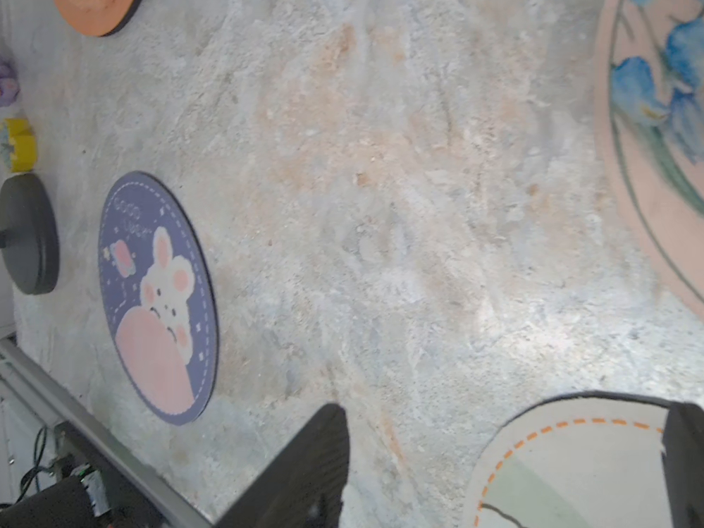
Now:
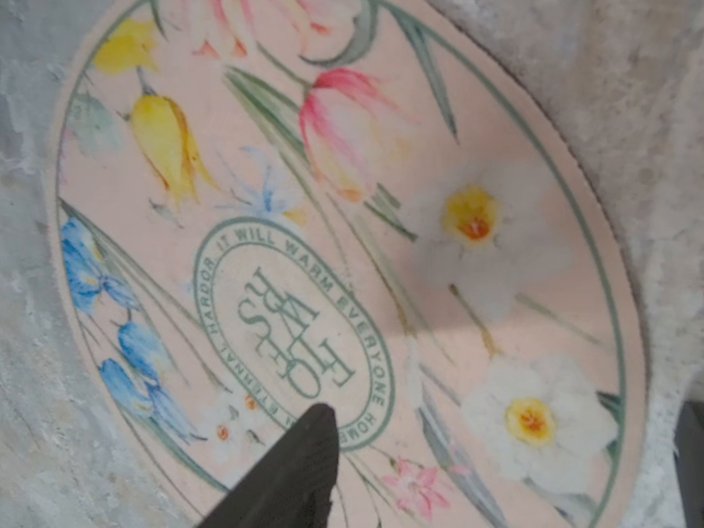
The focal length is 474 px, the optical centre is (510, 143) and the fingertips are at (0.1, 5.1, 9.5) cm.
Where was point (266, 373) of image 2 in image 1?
out of view
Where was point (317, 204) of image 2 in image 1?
out of view
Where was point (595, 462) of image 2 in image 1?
out of view
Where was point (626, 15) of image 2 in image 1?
out of view
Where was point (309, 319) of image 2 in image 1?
out of view
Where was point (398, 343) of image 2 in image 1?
out of view
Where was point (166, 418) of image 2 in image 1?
[679, 130]
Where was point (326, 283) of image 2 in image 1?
out of view
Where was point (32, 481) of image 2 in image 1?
[416, 177]
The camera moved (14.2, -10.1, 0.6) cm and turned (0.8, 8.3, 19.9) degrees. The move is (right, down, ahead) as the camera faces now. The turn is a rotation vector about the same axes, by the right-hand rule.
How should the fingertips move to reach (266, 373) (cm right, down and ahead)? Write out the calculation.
Same point in image 1: out of view, so can't triangulate
Depth by eye ≈ 13.5 cm
Right of the camera ≈ -7.0 cm
Down from the camera ≈ 6.1 cm
From the fingertips = (right, down, depth) − fingertips = (-7.0, 6.1, 13.5) − (0.1, 5.1, 9.5) = (-7.1, 1.0, 4.0) cm
If I closed now, would that point be between the fingertips? no
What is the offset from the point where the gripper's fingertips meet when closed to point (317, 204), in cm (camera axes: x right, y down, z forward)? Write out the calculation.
Same point in image 1: out of view, so can't triangulate
Depth by eye ≈ 11.4 cm
Right of the camera = (x − centre x) × depth / focal length = (317 − 510) × 11.4 / 474 = -4.6 cm
Down from the camera = (y − centre y) × depth / focal length = (204 − 143) × 11.4 / 474 = 1.5 cm
From the fingertips = (right, down, depth) − fingertips = (-4.6, 1.5, 11.4) − (0.1, 5.1, 9.5) = (-4.7, -3.6, 1.9) cm
If I closed now, would that point be between the fingertips? no
